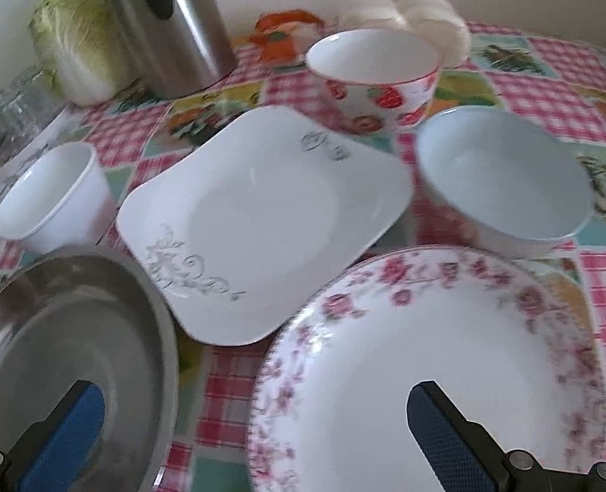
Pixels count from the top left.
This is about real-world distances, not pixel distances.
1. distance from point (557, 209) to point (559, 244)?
~4.5 centimeters
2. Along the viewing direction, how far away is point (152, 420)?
~17.4 centimeters
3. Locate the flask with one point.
(161, 8)
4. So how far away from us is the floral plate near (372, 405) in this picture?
~16.6 centimeters
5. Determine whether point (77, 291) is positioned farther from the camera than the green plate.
Not in frame
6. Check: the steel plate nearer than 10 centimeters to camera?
No
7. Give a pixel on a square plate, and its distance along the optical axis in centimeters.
(261, 224), 23.5 centimeters
